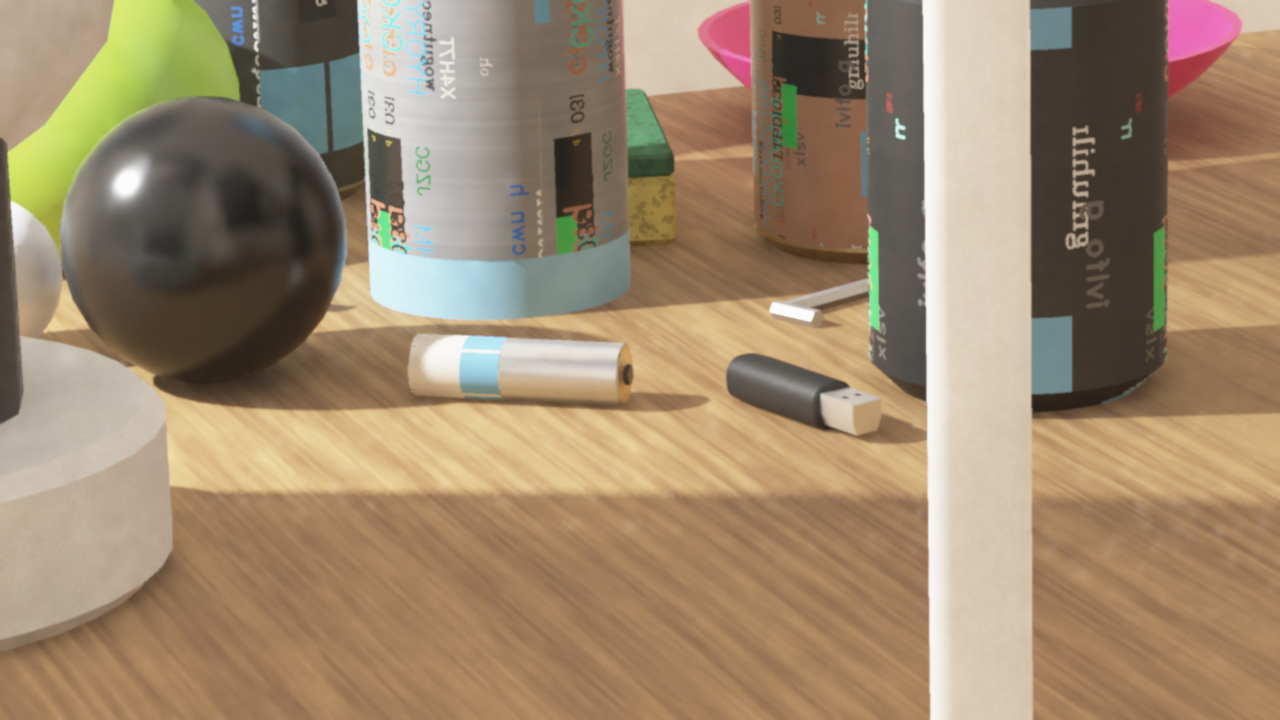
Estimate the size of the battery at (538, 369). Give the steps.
Real size ≈ 5.2 cm
Endpoints: (408, 363), (633, 374)
Size in pixels = √((633 - 408)² + (374 - 363)²) = 225 px
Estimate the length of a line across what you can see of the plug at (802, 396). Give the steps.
Real size ≈ 1.1 cm
Endpoints: (795, 419), (811, 371)
Size in pixels = √((811 - 795)² + (419 - 371)²) = 51 px
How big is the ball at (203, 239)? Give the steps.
Real size ≈ 6.6 cm
Endpoints: (203, 96), (203, 382)
Size in pixels = 382 - 96 = 286 px
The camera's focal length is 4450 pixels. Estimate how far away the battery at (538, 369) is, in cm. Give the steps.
Depth = focal length · real size / size in pixels = 4450 · 5.2 / 225 = 102.8 cm
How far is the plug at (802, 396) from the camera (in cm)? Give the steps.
Depth = focal length · real size / size in pixels = 4450 · 1.1 / 51 = 96.0 cm
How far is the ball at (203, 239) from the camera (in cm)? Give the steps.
Depth = focal length · real size / size in pixels = 4450 · 6.6 / 286 = 102.7 cm
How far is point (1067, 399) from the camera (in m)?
0.996
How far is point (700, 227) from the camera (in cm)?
117.9
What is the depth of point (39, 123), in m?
0.922
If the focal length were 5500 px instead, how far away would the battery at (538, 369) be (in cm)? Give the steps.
Depth = focal length · real size / size in pixels = 5500 · 5.2 / 225 = 127.1 cm
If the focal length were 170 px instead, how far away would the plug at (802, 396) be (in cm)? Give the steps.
Depth = focal length · real size / size in pixels = 170 · 1.1 / 51 = 3.7 cm
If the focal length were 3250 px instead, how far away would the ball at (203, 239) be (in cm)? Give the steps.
Depth = focal length · real size / size in pixels = 3250 · 6.6 / 286 = 75.0 cm
